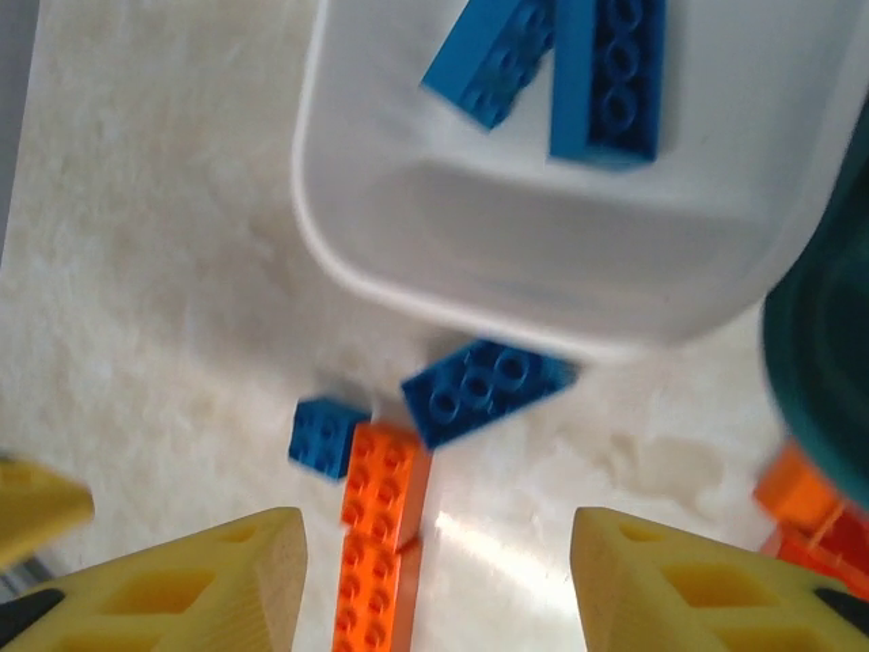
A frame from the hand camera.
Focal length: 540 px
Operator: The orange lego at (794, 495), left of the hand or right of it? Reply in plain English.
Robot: Going by the photo, right.
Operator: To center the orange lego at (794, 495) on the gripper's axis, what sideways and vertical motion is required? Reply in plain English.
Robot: You'd move 10.9cm right and 4.2cm down.
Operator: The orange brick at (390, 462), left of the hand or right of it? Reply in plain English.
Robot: Going by the photo, left.
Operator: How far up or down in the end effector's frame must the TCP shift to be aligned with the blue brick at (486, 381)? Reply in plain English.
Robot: It's 3.4cm down in the gripper's frame.
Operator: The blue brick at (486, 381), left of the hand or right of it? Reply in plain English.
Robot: Going by the photo, right.
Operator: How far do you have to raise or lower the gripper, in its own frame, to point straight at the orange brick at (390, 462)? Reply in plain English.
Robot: It's 7.9cm down in the gripper's frame.
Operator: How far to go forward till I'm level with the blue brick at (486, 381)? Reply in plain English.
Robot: About 10.9cm along the axis.
